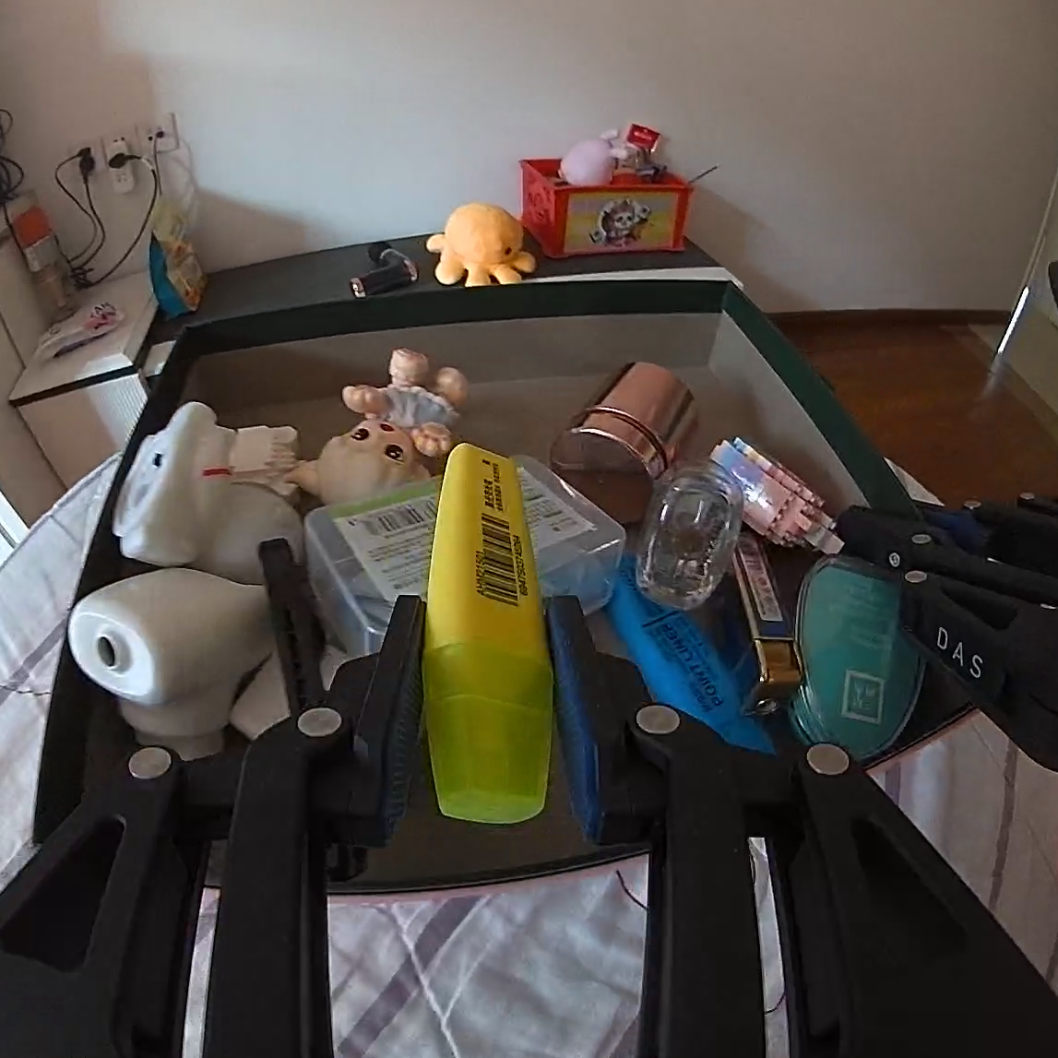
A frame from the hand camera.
<question>From this photo, how wide is the yellow highlighter in centimeters? Tell me briefly.</question>
<answer>Somewhere near 2.4 centimeters.</answer>
<question>Please report the distance between the lens and the yellow highlighter. Answer in centimeters. Tell me briefly.</question>
<answer>Somewhere near 10.9 centimeters.</answer>
